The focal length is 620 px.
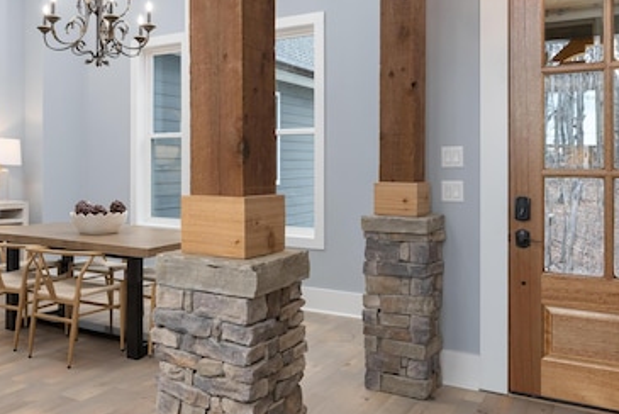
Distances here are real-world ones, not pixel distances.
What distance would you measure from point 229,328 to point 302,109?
3.77m

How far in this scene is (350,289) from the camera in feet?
16.2

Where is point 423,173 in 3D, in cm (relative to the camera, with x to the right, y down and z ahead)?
(60, -18, 344)

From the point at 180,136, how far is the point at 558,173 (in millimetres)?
3453

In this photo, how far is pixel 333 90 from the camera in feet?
15.9

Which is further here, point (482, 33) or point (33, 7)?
point (33, 7)

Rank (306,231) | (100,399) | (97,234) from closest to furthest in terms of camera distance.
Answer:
(100,399)
(97,234)
(306,231)

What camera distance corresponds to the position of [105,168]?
5951 millimetres

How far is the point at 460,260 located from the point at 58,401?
222cm

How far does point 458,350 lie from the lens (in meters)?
3.51

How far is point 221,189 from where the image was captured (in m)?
1.77

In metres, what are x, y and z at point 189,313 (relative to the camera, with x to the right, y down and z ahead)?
(-0.35, 0.31, 1.79)

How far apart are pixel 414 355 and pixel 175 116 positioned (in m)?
3.50

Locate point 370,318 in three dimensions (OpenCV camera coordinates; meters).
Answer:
(0.31, 0.59, 3.42)

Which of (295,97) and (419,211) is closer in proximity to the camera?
(419,211)

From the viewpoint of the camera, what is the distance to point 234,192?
68.7 inches

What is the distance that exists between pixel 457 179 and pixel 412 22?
2.85 ft

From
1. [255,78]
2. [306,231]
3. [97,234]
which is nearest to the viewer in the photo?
[255,78]

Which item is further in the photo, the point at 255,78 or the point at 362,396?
the point at 362,396

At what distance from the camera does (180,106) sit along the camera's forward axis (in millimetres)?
5766

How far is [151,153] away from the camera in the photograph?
5.87 m

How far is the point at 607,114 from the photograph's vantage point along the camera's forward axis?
3.14 m

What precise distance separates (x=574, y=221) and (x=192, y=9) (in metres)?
2.31
